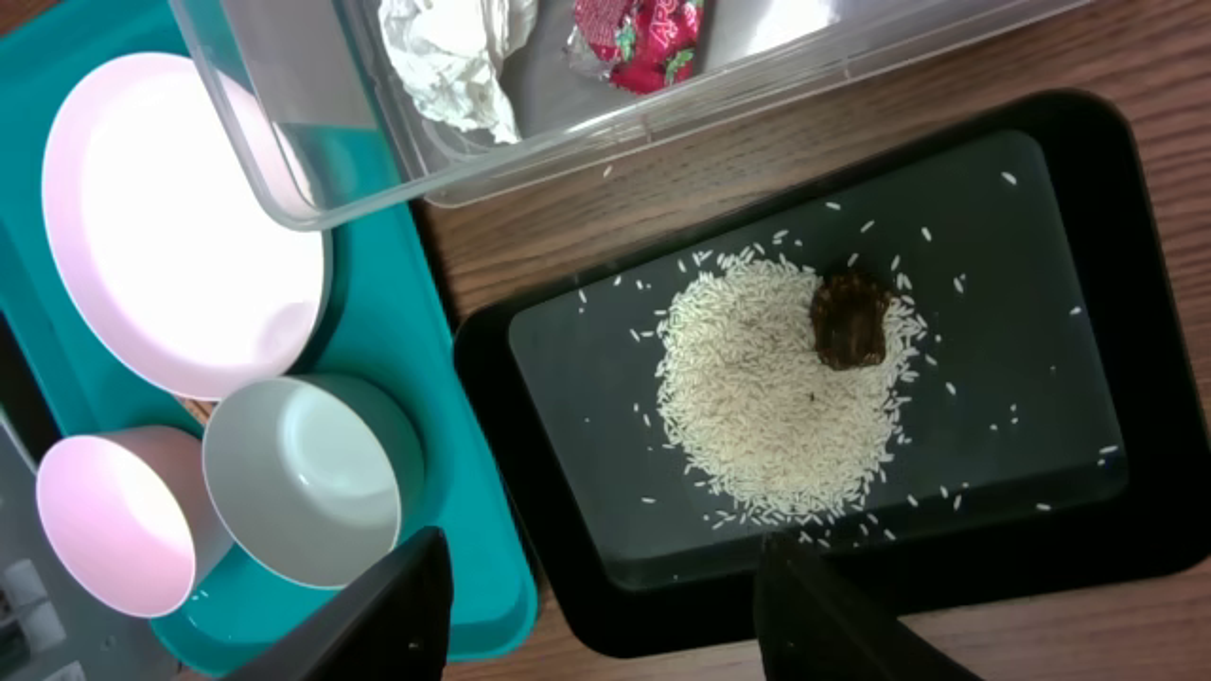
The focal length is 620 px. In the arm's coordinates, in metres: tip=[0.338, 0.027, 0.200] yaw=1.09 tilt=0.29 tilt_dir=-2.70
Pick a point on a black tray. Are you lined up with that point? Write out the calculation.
Black tray: pixel (649, 574)
Where the gripper would land: (705, 306)
Offset right in the image ≈ -0.024 m
Offset up in the image ≈ -0.149 m
Image right, in the arm's axes = (cos(yaw), sin(yaw)) = (cos(1.09), sin(1.09)) = (0.462, 0.887)
Image up, in the arm's axes = (-sin(yaw), cos(yaw)) = (-0.887, 0.462)
Move = offset right × image right + offset up × image up = -0.024 × (0.462, 0.887) + (-0.149) × (-0.887, 0.462) = (0.121, -0.090) m
New position = tip + move = (0.338, 0.027) + (0.121, -0.090) = (0.459, -0.063) m
Distance to move = √(0.121² + (-0.090)²) = 0.151 m
Lined up (within 0.02 m)? 0.151 ≥ 0.02, so no
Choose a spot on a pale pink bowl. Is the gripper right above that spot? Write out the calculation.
Pale pink bowl: pixel (140, 540)
Where the gripper would land: (705, 306)
Offset right in the image ≈ -0.353 m
Offset up in the image ≈ -0.168 m
Image right, in the arm's axes = (cos(yaw), sin(yaw)) = (cos(1.09), sin(1.09)) = (0.462, 0.887)
Image up, in the arm's axes = (-sin(yaw), cos(yaw)) = (-0.887, 0.462)
Move = offset right × image right + offset up × image up = -0.353 × (0.462, 0.887) + (-0.168) × (-0.887, 0.462) = (-0.014, -0.391) m
New position = tip + move = (0.338, 0.027) + (-0.014, -0.391) = (0.324, -0.364) m
Distance to move = √((-0.014)² + (-0.391)²) = 0.391 m
Lined up (within 0.02 m)? 0.391 ≥ 0.02, so no
